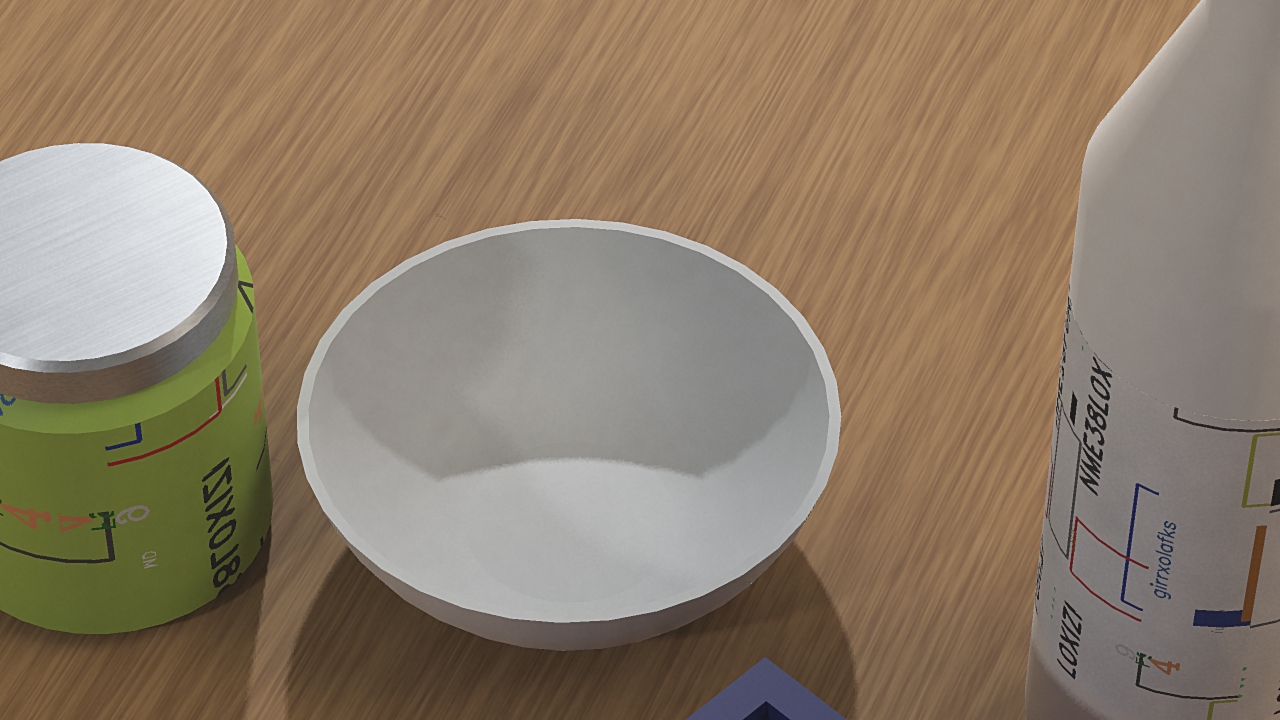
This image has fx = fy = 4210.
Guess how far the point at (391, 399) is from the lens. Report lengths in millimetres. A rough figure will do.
1108 mm

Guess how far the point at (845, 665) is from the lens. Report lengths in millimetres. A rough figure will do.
1075 mm

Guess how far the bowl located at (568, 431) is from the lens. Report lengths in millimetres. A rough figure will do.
1123 mm

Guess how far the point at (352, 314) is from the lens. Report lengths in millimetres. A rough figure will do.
1095 mm

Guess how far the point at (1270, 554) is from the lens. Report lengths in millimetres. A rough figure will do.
965 mm

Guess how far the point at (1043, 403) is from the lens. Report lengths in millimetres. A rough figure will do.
1137 mm

